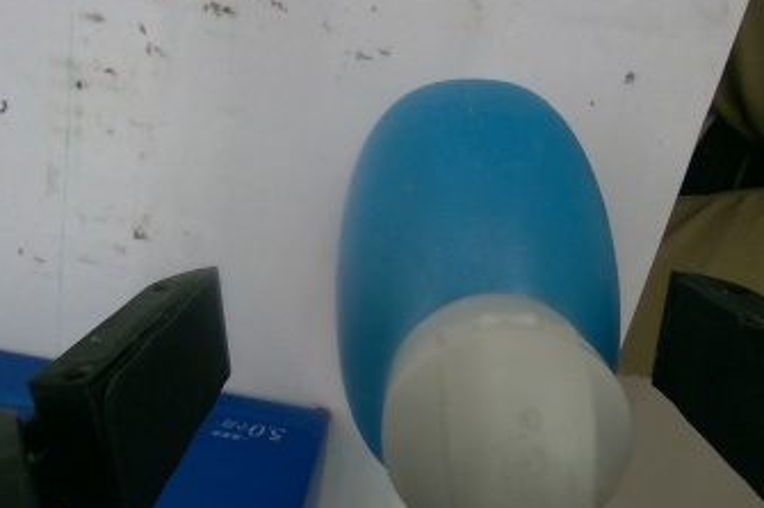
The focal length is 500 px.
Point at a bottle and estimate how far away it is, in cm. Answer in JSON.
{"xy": [480, 274], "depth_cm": 7.4}
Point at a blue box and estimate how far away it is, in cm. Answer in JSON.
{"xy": [242, 481], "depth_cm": 21.3}
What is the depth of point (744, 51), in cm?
34.9
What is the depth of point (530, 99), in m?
0.09
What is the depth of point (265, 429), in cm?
24.8
